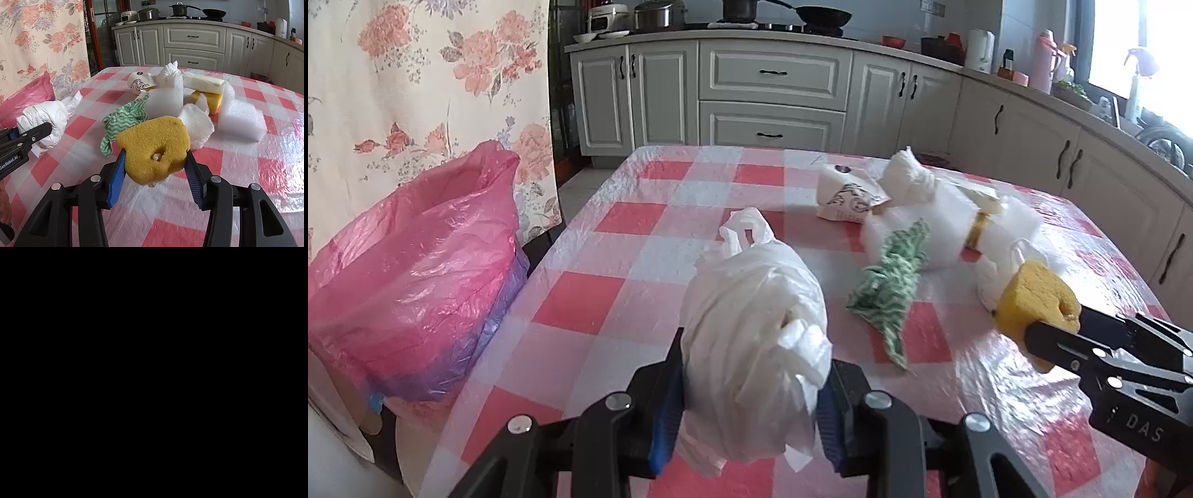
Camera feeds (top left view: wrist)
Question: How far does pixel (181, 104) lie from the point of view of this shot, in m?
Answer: around 0.211 metres

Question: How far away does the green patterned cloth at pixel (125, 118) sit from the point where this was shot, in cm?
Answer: around 20.2 centimetres

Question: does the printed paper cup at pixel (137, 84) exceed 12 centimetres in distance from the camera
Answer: yes

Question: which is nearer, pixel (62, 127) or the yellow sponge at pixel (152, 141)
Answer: the yellow sponge at pixel (152, 141)

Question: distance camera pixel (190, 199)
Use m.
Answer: around 0.133 metres

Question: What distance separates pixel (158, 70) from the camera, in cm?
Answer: around 41.4 centimetres

